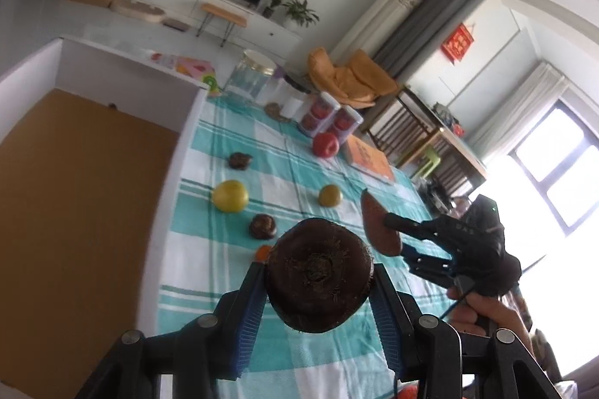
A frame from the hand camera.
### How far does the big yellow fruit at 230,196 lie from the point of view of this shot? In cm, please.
37.4 cm

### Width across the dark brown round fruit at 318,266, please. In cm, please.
4.7 cm

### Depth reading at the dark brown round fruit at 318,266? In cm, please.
10.6 cm

